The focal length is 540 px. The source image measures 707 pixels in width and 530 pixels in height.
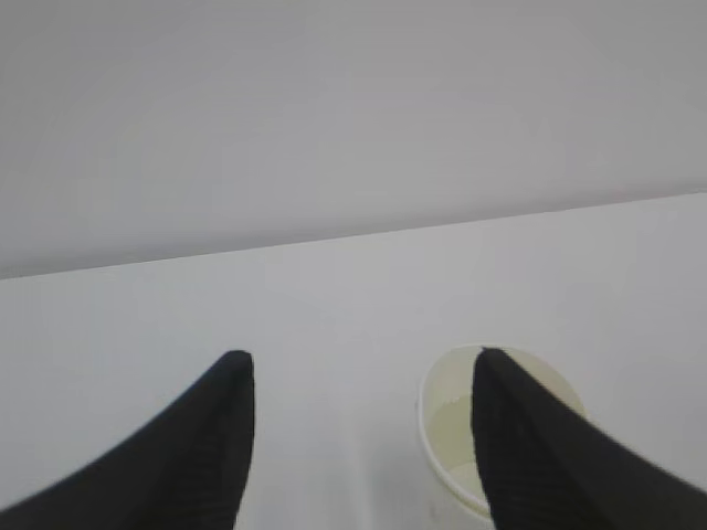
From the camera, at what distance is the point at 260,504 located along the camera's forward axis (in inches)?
10.79

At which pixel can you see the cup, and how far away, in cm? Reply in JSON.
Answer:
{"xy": [453, 426], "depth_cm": 23.6}

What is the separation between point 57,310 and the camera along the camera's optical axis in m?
0.422

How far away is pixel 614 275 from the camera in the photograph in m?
0.430

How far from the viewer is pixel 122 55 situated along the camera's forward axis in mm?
384

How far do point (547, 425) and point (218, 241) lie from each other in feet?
1.461

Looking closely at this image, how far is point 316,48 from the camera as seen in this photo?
1.328 feet

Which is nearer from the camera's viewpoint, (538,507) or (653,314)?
(538,507)

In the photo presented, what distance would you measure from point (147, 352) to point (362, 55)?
267 mm

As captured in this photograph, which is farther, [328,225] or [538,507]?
[328,225]

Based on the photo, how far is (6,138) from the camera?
0.408 meters

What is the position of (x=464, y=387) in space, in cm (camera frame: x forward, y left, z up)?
(24.2, -4.9, -6.2)

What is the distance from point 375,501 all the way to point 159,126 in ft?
1.019

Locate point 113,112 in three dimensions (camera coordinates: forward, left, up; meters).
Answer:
(0.409, 0.180, 0.101)

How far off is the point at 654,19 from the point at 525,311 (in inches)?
10.29

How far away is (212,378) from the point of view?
10.3 cm

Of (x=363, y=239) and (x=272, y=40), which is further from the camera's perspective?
(x=363, y=239)

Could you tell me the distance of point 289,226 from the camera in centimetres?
50.5
